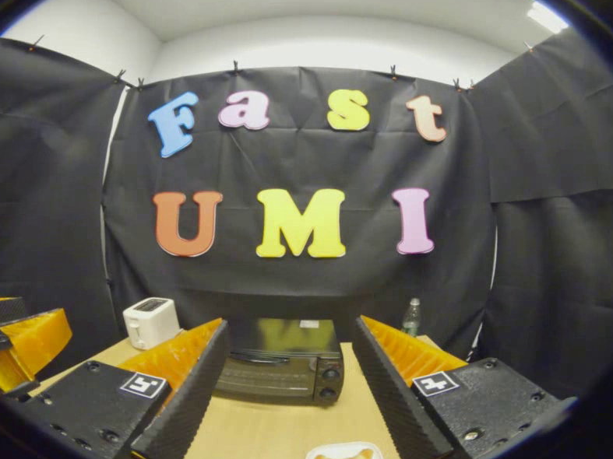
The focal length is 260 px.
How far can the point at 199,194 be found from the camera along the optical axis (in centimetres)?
97.7

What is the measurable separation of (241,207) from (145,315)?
60.8 centimetres

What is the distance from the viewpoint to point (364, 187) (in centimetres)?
104.6

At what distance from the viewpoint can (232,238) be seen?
38.74 inches

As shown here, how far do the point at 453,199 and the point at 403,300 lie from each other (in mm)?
576

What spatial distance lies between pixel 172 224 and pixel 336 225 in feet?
2.291

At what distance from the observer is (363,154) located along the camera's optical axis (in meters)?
1.061

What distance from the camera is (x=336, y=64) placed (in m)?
1.112

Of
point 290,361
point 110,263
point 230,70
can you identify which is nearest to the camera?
point 290,361

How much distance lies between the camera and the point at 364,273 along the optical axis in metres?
0.996

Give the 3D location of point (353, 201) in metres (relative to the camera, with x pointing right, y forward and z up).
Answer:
(0.199, 1.042, 0.132)

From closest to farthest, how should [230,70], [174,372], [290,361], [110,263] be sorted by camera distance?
[174,372]
[290,361]
[110,263]
[230,70]

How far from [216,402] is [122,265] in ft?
2.588

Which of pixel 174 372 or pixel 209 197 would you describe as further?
pixel 209 197

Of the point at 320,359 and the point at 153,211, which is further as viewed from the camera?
the point at 153,211

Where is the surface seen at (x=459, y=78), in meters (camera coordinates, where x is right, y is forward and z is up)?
(1.026, 1.102, 1.094)

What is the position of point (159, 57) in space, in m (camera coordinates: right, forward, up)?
(-0.974, 1.078, 1.339)

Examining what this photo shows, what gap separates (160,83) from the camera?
0.933 metres

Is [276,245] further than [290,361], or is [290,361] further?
[276,245]

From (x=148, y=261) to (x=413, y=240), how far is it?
1.149 metres

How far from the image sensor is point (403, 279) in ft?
3.284

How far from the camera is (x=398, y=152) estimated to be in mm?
1041

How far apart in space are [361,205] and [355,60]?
1003mm
